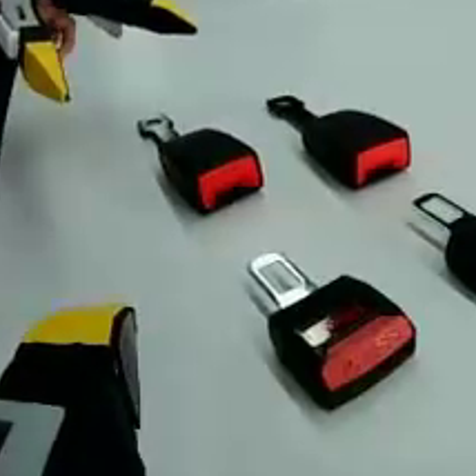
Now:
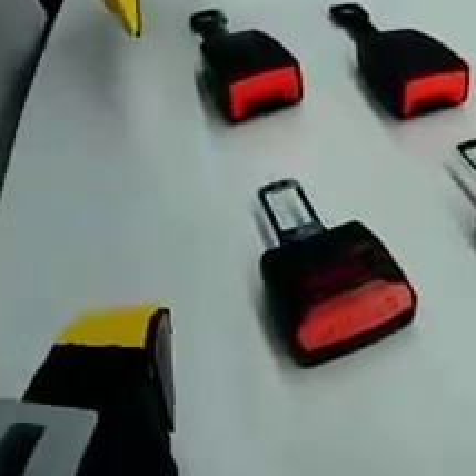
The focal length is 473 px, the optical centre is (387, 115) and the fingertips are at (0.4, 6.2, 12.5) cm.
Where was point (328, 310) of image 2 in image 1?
[342, 353]
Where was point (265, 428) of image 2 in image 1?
[308, 468]
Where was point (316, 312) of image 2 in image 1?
[332, 356]
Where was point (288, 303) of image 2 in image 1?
[302, 355]
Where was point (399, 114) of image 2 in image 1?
[352, 185]
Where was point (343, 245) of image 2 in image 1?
[340, 296]
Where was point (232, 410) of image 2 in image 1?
[273, 458]
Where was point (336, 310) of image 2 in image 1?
[349, 351]
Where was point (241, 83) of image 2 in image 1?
[207, 175]
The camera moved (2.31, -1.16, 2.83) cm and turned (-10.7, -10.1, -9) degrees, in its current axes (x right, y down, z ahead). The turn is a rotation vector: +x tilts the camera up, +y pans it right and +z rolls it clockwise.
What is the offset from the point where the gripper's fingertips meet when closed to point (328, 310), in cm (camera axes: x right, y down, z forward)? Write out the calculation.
Same point in image 1: (342, 353)
Lens distortion: significant, but it mostly cancels in the depth
Corrected for the turn = (342, 353) rotated by (10.7, 10.1, 9) degrees = (398, 247)
Disparity in x = 398 - 328 = 70 px
Pixels from centre = 398 - 387 = 11 px
Depth = (focal length × move right - pixels from centre × move ahead) / disparity = (473 × 2.31 - 11 × 2.83) / 70 = (1092.63 - 31.13) / 70 = 1061.5 / 70 = 15.2 cm
Right of the camera ≈ -2.0 cm
Down from the camera ≈ 6.7 cm
From the fingertips = (right, down, depth) - fingertips = (-2.0, 6.7, 15.2) - (0.4, 6.2, 12.5) = (-2.4, 0.5, 2.7) cm
Between the fingers? no
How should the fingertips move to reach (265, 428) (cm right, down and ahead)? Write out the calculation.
Same point in image 1: (308, 468)
Lens distortion: too large to triangulate
Depth by eye ≈ 14.1 cm
Right of the camera ≈ -4.5 cm
Down from the camera ≈ 11.4 cm
From the fingertips = (right, down, depth) - fingertips = (-4.5, 11.4, 14.1) - (0.4, 6.2, 12.5) = (-4.9, 5.2, 1.6) cm
Between the fingers? no
